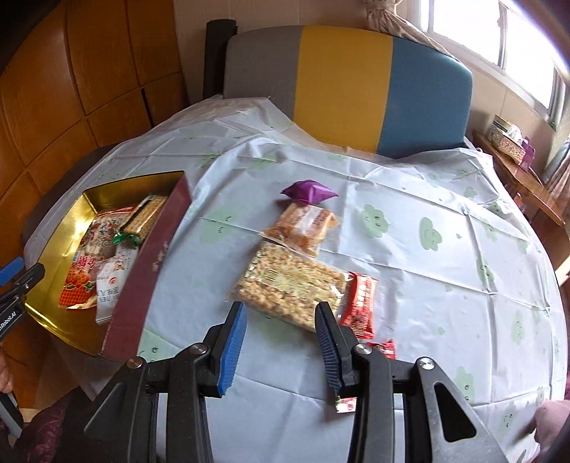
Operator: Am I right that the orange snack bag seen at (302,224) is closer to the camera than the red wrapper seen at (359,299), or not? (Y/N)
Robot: N
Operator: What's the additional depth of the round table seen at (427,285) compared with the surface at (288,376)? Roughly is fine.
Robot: 5 cm
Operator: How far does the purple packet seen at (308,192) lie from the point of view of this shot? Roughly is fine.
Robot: 29 cm
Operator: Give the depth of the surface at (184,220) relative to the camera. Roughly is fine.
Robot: 30 cm
